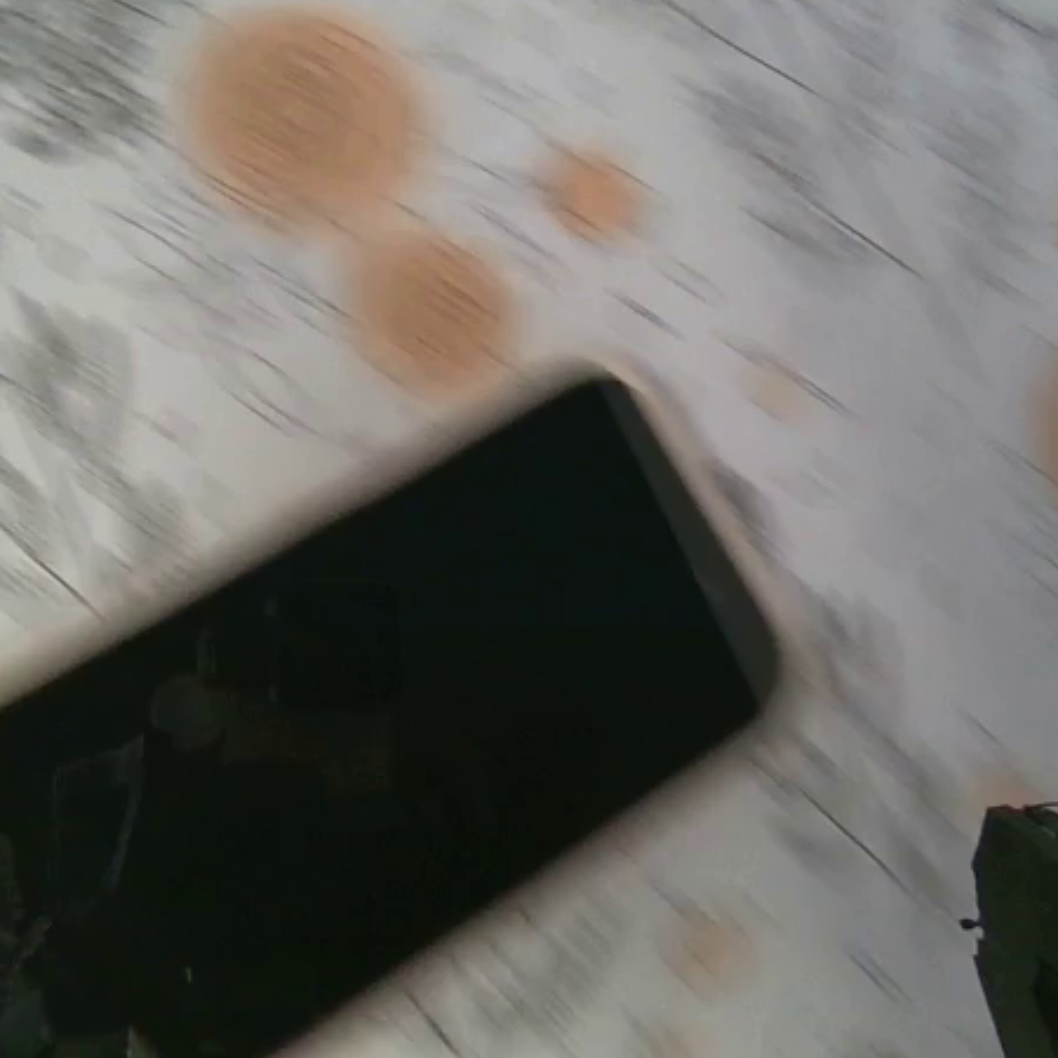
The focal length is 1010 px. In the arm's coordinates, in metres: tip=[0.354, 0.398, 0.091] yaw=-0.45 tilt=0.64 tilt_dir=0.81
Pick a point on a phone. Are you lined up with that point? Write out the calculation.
Phone: at (309, 760)
Where the gripper would land if lowered vertically: (413, 800)
Error right in the picture ~ -0.018 m
Error up in the picture ~ 0.007 m
Picture right, in the arm's axes = (cos(yaw), sin(yaw)) = (cos(-0.45), sin(-0.45)) = (0.900, -0.435)
Picture up, in the arm's axes = (-sin(yaw), cos(yaw)) = (0.435, 0.900)
Move = error right * picture right + error up * picture up = -0.018 * (0.900, -0.435) + 0.007 * (0.435, 0.900) = (-0.013, 0.014) m
New position = tip + move = (0.354, 0.398) + (-0.013, 0.014) = (0.341, 0.412) m
Distance to move = sqrt((-0.013)**2 + 0.014**2) = 0.019 m
Lined up (within 0.02 m)? 0.019 < 0.02, so yes
